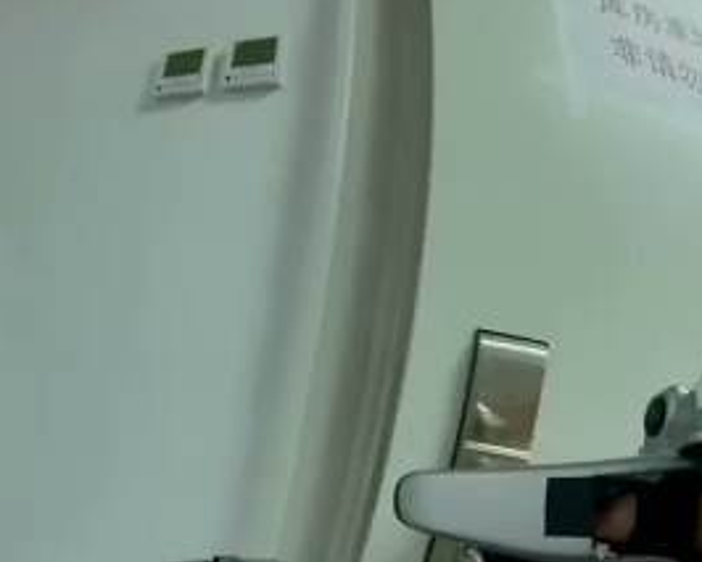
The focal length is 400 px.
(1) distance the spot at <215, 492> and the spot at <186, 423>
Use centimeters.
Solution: 9.5 cm
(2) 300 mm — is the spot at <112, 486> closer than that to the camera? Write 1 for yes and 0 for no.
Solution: 0
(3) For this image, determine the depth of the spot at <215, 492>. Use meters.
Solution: 0.420 m
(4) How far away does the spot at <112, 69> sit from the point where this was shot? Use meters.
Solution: 0.578 m
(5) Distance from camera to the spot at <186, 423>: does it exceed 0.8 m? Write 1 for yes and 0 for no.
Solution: 0
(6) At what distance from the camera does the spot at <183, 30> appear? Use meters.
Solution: 0.575 m
